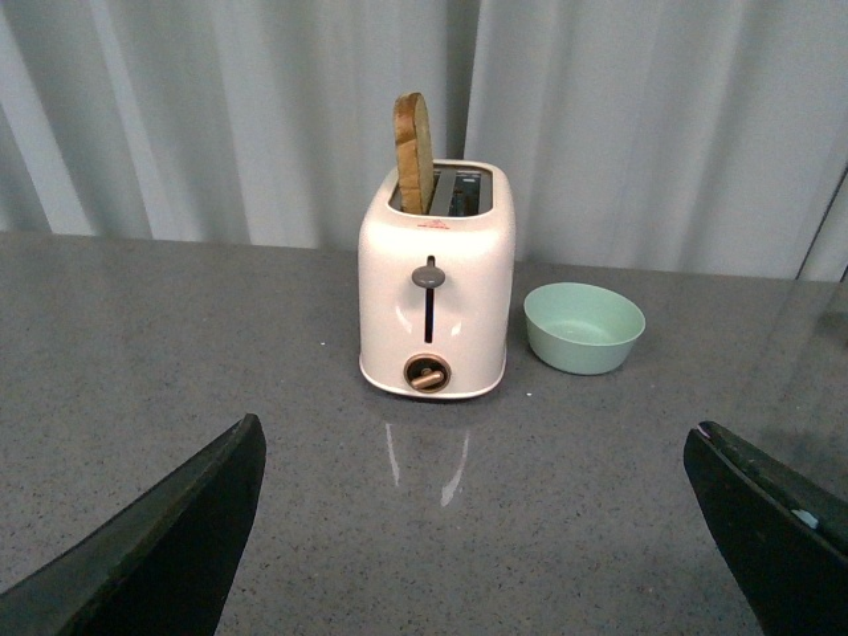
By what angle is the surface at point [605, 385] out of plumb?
90°
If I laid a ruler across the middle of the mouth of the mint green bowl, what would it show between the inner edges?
119 millimeters
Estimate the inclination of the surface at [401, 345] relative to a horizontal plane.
89°
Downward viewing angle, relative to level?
30°
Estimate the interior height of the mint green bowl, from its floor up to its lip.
42 millimeters
